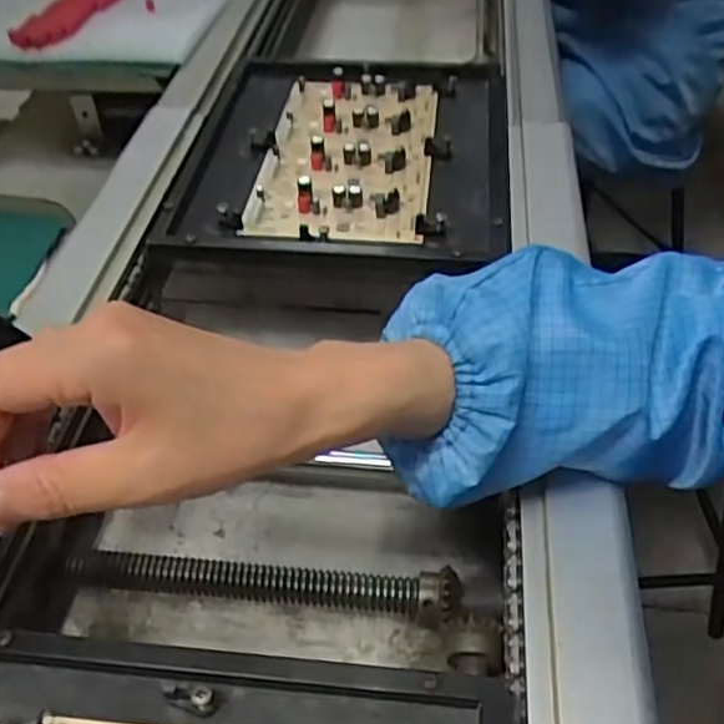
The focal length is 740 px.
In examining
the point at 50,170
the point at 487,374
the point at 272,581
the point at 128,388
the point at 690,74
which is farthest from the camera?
the point at 690,74

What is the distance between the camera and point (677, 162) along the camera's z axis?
49.50 inches

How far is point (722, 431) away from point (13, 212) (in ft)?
1.482

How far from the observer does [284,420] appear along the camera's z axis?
0.253 meters

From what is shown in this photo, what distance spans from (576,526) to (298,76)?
0.468 metres

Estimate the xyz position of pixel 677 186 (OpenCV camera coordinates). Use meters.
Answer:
(0.601, -0.334, 1.418)

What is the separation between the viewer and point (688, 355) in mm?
312

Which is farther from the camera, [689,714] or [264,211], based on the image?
[689,714]

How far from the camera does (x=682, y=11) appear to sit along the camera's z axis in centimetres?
116.4

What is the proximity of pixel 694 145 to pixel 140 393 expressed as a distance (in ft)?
4.124

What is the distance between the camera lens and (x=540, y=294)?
306mm

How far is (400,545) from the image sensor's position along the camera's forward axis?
452 mm

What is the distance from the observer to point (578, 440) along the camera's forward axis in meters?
0.300

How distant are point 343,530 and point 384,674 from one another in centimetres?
17.4

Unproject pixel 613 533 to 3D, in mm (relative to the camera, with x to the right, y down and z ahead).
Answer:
(112, 76, 322)

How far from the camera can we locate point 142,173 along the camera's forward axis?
0.538m

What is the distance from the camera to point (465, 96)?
0.640m

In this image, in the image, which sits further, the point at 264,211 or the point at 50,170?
the point at 50,170

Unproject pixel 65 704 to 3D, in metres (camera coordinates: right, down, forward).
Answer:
(-0.118, 0.136, 0.286)

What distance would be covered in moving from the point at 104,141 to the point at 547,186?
17.89 inches

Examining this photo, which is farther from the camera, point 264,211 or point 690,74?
point 690,74

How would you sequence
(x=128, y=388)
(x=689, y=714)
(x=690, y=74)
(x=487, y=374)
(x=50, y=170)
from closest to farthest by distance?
(x=128, y=388)
(x=487, y=374)
(x=50, y=170)
(x=689, y=714)
(x=690, y=74)

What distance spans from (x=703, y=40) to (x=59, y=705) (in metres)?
1.251
